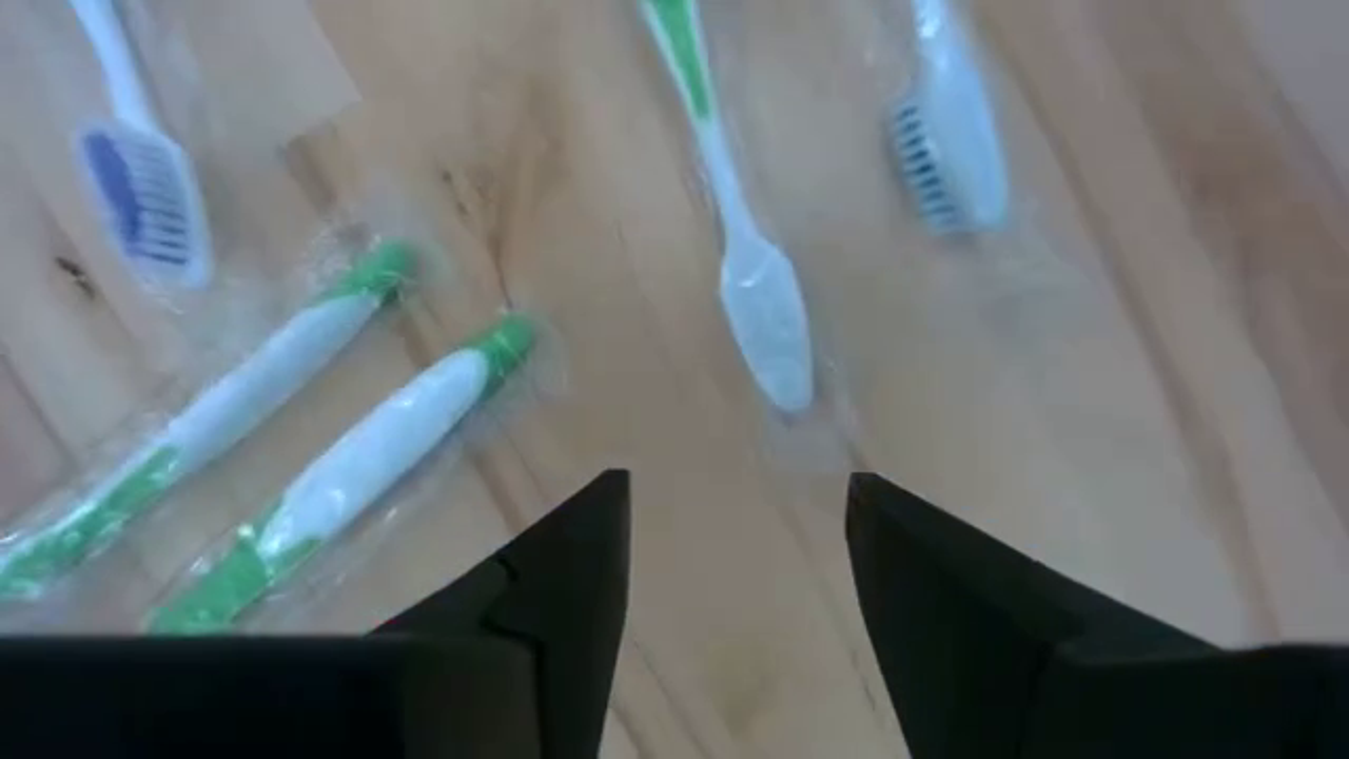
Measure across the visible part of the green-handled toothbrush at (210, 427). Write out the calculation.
Actual size ≈ 1.1 cm
Edges: (191, 404), (227, 448)
Size in the image = √((227 − 191)² + (448 − 404)²) = 57 px
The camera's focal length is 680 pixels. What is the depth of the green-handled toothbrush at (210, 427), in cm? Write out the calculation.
Depth = focal length × actual size / size in the image = 680 × 1.1 / 57 = 13.1 cm
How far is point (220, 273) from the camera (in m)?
0.143
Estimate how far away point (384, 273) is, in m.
0.139
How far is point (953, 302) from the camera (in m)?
0.138
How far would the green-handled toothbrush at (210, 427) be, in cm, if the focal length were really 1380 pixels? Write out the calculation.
Depth = focal length × actual size / size in the image = 1380 × 1.1 / 57 = 26.6 cm
